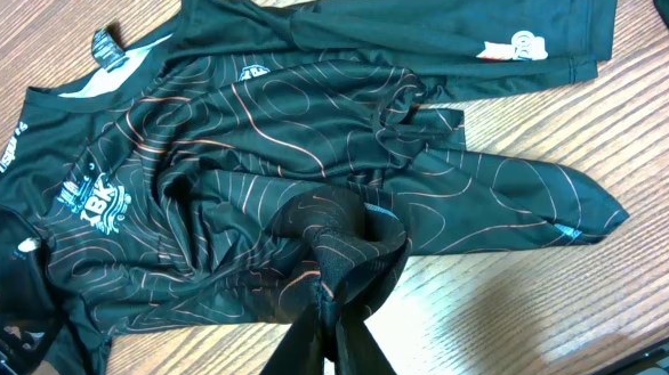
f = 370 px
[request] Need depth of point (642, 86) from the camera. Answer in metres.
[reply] 0.299 metres
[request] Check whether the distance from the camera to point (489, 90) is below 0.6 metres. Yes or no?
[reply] Yes
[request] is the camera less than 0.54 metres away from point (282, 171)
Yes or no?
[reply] Yes
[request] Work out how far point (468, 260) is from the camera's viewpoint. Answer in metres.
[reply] 0.321 metres
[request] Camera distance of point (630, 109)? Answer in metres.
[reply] 0.300 metres
